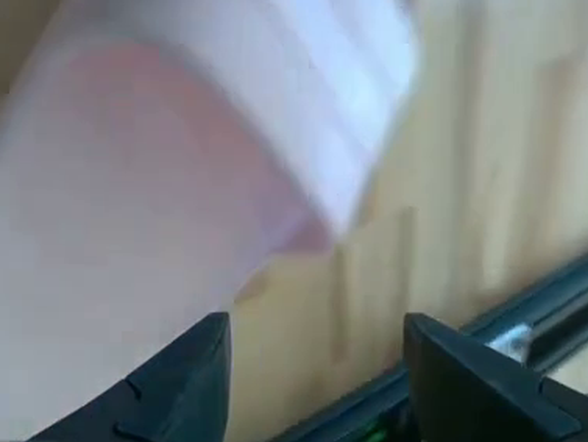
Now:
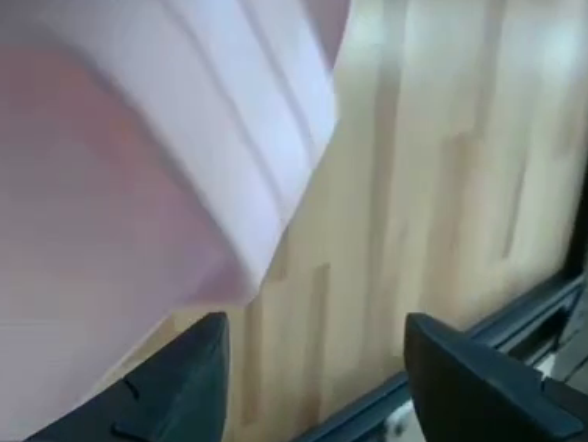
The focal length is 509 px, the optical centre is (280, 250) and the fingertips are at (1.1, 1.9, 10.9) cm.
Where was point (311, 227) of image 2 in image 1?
[395, 171]
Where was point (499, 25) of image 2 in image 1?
out of view
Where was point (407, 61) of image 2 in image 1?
out of view
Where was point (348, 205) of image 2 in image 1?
[433, 146]
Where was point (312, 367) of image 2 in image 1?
[398, 308]
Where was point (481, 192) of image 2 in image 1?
[582, 120]
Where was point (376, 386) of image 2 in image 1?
[464, 324]
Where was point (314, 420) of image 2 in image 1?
[401, 357]
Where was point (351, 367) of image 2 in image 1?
[438, 306]
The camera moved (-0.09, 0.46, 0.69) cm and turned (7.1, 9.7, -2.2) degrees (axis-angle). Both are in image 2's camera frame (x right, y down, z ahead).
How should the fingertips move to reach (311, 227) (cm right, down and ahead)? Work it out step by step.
Same point in image 1: (395, 171)
Lens distortion: small, but the point shifts too little to triangulate reliably
Depth ≈ 22.7 cm
Right of the camera = (x - centre x) * depth / focal length = (311 - 280) * 22.7 / 509 = 1.4 cm
Down from the camera = (y - centre y) * depth / focal length = (227 - 250) * 22.7 / 509 = -1.0 cm
Offset = (right, down, depth) - fingertips = (1.4, -1.0, 22.7) - (1.1, 1.9, 10.9) = (0.3, -2.9, 11.8) cm
Between the fingers? no
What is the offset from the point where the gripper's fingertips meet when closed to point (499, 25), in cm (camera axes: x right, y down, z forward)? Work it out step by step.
Same point in image 1: out of view, so can't triangulate
Depth ≈ 29.0 cm
Right of the camera ≈ 12.7 cm
Down from the camera ≈ -12.9 cm
Offset = (right, down, depth) - fingertips = (12.7, -12.9, 29.0) - (1.1, 1.9, 10.9) = (11.6, -14.8, 18.1) cm
Between the fingers? no
